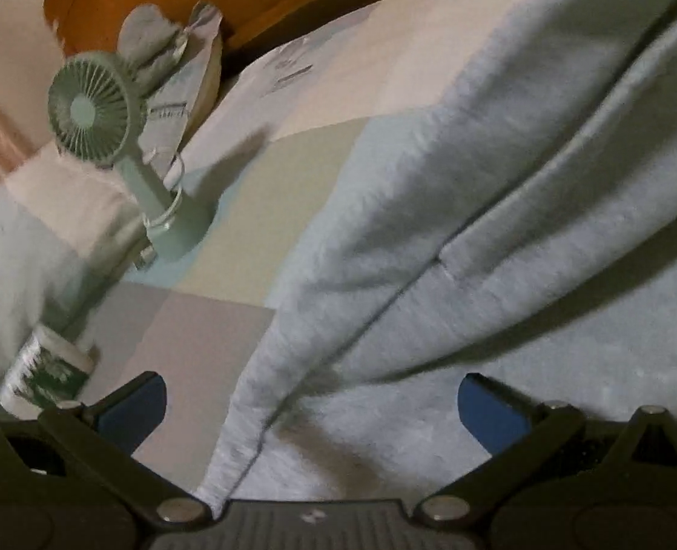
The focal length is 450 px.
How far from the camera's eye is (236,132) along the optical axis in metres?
0.52

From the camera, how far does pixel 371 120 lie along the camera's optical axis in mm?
315

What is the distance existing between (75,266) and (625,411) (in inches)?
19.48

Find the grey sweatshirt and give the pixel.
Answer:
[590,238]

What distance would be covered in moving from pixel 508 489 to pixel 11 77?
2.54 m

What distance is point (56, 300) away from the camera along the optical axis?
0.43m

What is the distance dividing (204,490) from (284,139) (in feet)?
1.03

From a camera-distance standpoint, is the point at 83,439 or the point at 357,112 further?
the point at 357,112

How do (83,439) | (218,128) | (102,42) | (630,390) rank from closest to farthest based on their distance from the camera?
1. (83,439)
2. (630,390)
3. (218,128)
4. (102,42)

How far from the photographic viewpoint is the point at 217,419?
21.7 centimetres

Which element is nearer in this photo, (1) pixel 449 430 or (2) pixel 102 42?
(1) pixel 449 430

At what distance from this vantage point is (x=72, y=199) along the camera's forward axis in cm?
46.2

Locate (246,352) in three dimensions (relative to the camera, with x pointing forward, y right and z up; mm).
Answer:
(237, -49, -42)

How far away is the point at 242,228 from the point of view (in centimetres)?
33.8

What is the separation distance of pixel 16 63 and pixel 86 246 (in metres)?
1.95

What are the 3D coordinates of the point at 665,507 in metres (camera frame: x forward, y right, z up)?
(0.049, 0.052, -0.036)

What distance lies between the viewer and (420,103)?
28.6 centimetres

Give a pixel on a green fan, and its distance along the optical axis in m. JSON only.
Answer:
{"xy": [94, 110], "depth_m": 0.338}

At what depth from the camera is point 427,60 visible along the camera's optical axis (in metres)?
0.32
